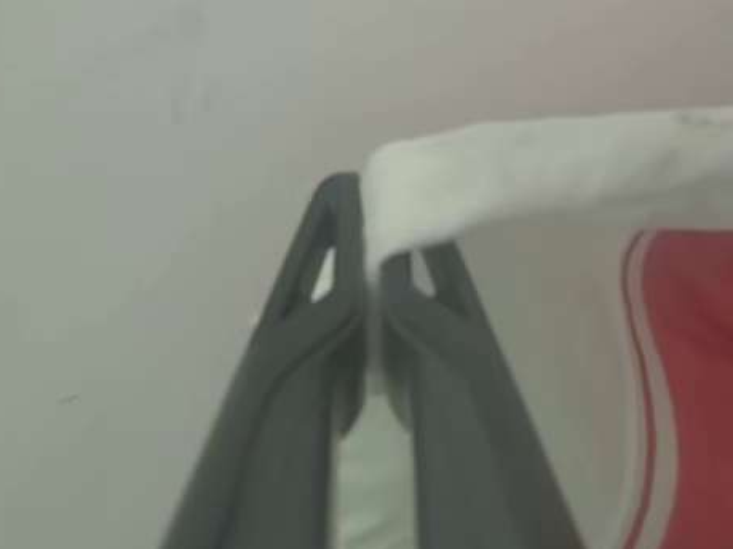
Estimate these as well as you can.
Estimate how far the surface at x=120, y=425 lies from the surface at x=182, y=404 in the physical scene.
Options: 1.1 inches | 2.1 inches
1.1 inches
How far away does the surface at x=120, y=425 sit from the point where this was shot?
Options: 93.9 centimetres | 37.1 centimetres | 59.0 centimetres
37.1 centimetres
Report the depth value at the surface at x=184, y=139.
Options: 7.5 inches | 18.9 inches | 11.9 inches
11.9 inches
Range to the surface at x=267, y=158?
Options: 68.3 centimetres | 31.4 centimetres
31.4 centimetres
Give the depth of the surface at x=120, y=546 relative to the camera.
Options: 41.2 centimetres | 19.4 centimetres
41.2 centimetres
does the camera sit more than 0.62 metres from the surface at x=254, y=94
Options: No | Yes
No
